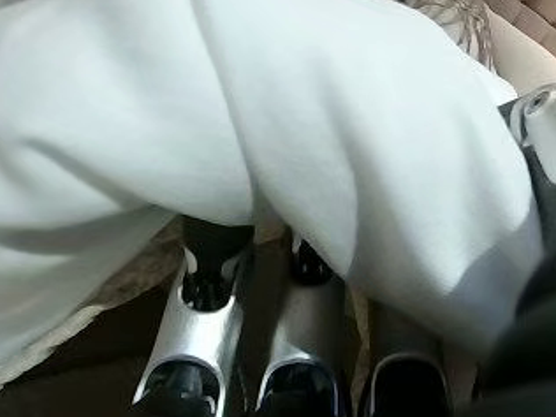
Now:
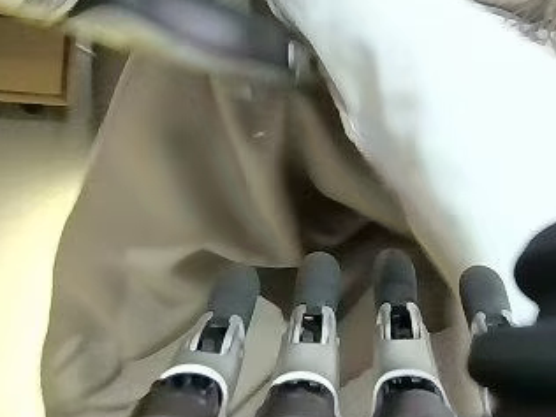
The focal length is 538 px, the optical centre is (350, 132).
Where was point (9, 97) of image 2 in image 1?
out of view
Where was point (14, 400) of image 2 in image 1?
out of view
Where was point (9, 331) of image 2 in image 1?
out of view
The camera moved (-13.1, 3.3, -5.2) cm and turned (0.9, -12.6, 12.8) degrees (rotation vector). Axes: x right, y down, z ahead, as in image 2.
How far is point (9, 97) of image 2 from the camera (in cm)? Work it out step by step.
Match in image 1: out of view, so can't triangulate
Depth by eye ≈ 97.1 cm
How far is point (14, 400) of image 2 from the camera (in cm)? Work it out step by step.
Match in image 1: out of view, so can't triangulate
Depth by eye ≈ 63.7 cm
